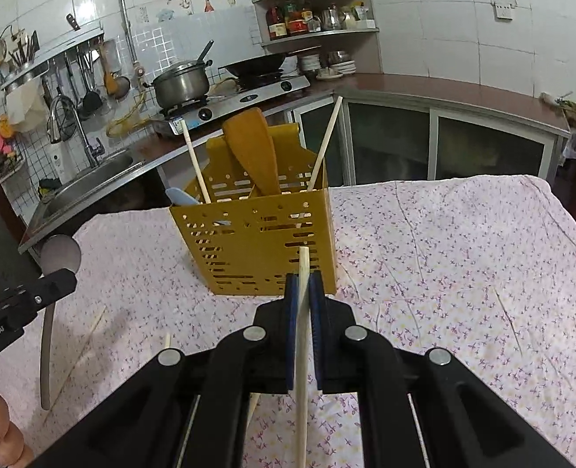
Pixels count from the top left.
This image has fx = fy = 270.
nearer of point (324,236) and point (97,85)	point (324,236)
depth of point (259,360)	7 cm
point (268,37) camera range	141 cm
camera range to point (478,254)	28 cm
